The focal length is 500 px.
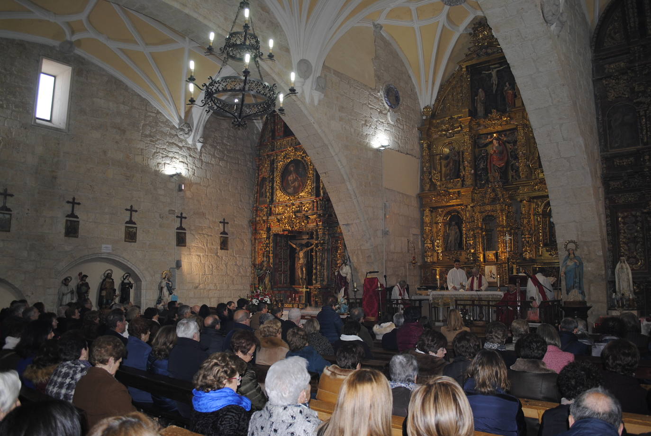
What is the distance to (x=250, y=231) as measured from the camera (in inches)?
742

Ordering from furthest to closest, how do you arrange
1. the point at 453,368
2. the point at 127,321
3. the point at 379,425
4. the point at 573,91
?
the point at 573,91 > the point at 127,321 > the point at 453,368 > the point at 379,425

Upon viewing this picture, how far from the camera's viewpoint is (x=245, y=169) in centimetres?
1900

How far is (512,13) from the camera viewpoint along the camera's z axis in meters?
8.62

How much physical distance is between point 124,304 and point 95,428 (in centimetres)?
1255

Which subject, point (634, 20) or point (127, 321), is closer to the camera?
point (127, 321)

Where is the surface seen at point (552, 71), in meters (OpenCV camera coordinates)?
(4.25, -2.74, 9.27)

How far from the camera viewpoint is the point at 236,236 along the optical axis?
59.8 ft

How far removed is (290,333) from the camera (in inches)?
188

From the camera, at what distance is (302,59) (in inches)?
486

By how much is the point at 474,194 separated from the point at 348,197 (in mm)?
4400

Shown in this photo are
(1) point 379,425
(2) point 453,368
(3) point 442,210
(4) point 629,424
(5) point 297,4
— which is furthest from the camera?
(3) point 442,210

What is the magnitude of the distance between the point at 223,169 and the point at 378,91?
632cm

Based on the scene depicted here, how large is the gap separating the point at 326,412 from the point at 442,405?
4.56 ft

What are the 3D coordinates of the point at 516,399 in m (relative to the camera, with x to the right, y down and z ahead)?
(1.14, 1.09, 2.96)

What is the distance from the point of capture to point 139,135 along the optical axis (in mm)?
15336

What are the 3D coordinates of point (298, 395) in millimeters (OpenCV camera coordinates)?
(-141, 915, 2561)

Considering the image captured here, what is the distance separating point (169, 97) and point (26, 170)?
4.86m

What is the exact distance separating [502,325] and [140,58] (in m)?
13.8

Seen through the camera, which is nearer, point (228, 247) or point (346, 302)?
point (346, 302)

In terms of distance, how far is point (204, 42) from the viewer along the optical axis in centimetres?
1107

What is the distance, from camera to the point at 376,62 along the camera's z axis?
15.6 metres

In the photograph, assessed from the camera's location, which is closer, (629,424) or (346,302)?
(629,424)
